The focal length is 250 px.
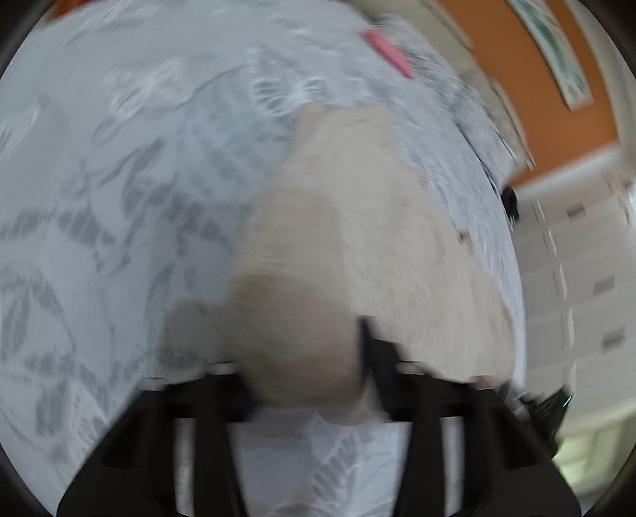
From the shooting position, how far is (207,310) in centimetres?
10.2

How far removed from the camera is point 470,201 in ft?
1.748

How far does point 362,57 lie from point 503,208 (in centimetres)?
160.9

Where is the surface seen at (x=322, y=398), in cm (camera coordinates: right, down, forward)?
(0.2, 6.0, 9.4)

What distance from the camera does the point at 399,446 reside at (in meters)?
0.151

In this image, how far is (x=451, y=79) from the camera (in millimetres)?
942

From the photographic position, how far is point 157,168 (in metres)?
0.101

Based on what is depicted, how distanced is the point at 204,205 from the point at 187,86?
9.8cm

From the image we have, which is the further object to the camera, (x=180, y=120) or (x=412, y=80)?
(x=412, y=80)

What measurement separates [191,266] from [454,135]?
3.432 ft

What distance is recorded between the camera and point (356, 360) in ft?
0.320

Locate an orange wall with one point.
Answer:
(548, 99)

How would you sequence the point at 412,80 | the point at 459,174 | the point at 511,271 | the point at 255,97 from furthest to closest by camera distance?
the point at 511,271
the point at 412,80
the point at 459,174
the point at 255,97

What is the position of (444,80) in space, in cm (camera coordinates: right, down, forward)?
(69.2, -97.1, 93.4)

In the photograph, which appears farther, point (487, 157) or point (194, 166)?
point (487, 157)

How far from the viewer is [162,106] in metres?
0.107

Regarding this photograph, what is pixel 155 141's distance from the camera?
102mm

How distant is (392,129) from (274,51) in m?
0.202

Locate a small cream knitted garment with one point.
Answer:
(357, 222)
